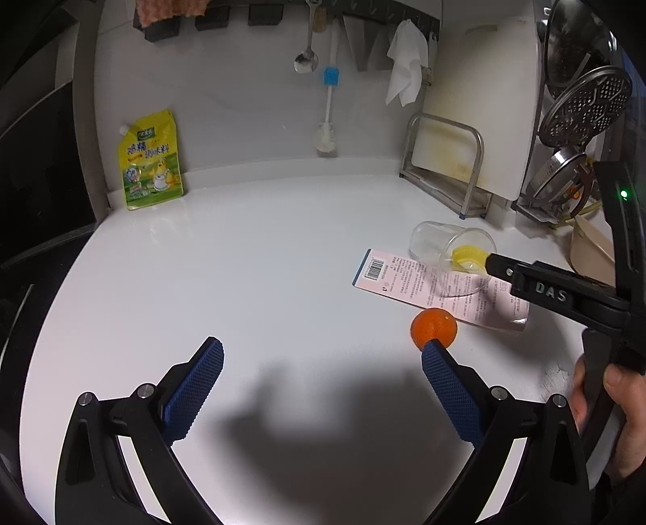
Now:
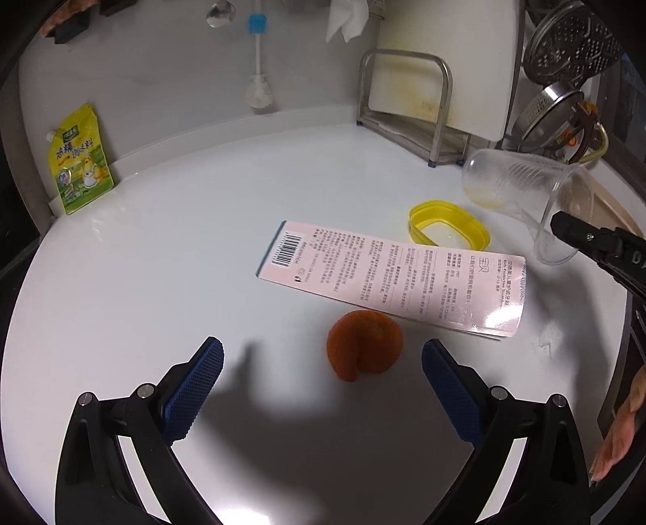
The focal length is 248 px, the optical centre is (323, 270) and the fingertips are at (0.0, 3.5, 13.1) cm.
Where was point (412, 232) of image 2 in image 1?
[453, 264]
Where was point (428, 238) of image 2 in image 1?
[465, 270]
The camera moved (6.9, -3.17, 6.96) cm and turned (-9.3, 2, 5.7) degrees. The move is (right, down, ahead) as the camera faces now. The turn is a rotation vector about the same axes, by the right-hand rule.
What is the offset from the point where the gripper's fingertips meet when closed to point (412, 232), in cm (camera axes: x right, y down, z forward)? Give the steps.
In image 1: (453, 264)
Lens distortion: too large to triangulate
Depth by eye ≈ 19.9 cm
Right of the camera ≈ 7.5 cm
Down from the camera ≈ -3.2 cm
Offset = (right, down, depth) − fingertips = (7.5, -3.2, 19.9) − (0.0, 3.5, 13.1) = (7.5, -6.7, 6.8) cm
Is that point where the fingertips would close? no
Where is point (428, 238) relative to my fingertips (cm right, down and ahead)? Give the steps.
In image 1: (465, 270)
Lens distortion: too large to triangulate
Depth by eye ≈ 19.0 cm
Right of the camera ≈ 8.7 cm
Down from the camera ≈ -2.6 cm
Offset = (right, down, depth) − fingertips = (8.7, -2.6, 19.0) − (0.0, 3.5, 13.1) = (8.7, -6.1, 5.9) cm
Is that point where the fingertips would close? no
